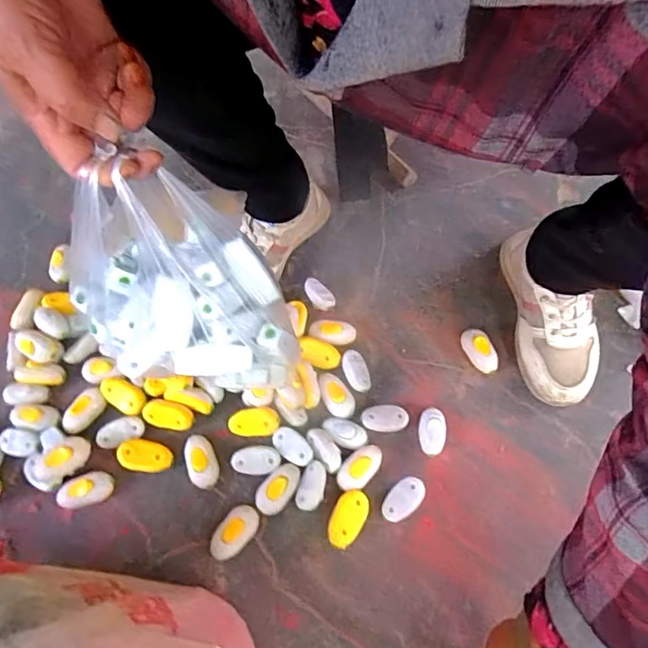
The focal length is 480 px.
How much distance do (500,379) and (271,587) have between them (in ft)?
1.174

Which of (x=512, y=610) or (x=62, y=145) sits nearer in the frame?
(x=62, y=145)

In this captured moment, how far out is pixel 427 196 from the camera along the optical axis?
2.426ft

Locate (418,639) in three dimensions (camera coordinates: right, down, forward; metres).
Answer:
(0.095, 0.317, 0.486)

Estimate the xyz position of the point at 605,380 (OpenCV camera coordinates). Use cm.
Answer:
(34.4, 6.9, 59.1)

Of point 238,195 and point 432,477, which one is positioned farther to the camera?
point 432,477

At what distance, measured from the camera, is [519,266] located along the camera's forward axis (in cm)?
61.7

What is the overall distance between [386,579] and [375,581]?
0.012m

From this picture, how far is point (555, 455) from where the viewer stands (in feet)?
1.830

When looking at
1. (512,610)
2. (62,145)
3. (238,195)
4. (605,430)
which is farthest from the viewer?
(605,430)

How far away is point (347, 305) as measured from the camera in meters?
0.661

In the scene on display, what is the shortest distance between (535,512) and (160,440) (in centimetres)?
43.8

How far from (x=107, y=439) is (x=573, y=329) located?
1.841ft

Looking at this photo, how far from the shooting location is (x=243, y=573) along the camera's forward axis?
521 millimetres

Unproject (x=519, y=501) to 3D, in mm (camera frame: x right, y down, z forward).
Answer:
(217, 197, 537)

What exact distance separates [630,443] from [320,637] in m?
0.369

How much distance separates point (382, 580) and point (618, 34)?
0.503m

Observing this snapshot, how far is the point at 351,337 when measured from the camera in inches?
24.34

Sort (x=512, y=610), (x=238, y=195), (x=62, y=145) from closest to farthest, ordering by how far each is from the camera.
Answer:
(x=62, y=145), (x=238, y=195), (x=512, y=610)

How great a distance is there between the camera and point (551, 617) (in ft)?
1.125

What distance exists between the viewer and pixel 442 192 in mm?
744

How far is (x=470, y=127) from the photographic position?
26.9 cm
